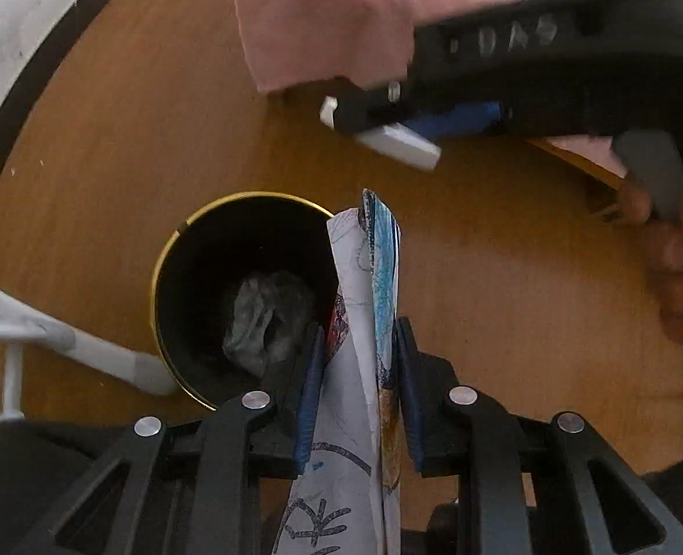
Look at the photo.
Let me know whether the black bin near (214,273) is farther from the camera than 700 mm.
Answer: no
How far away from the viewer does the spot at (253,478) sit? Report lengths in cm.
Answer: 6.6
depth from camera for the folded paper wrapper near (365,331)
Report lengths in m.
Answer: 0.104
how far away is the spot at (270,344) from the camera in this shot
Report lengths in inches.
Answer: 19.8
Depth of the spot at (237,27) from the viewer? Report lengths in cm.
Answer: 65.2
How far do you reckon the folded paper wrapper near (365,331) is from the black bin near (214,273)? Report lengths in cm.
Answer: 40.7
